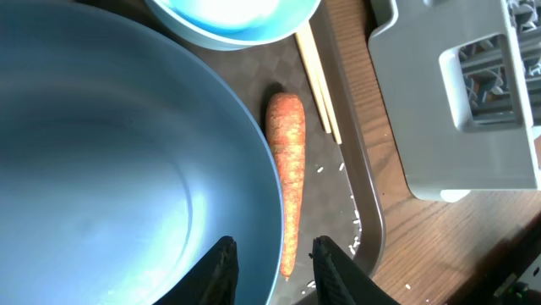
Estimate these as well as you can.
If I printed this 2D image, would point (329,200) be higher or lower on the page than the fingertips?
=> Higher.
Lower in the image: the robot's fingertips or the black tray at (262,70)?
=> The robot's fingertips.
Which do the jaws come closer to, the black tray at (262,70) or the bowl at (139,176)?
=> The bowl.
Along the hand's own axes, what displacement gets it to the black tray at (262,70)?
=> Left by 0.3 inches; up by 1.5 inches; forward by 5.4 inches.
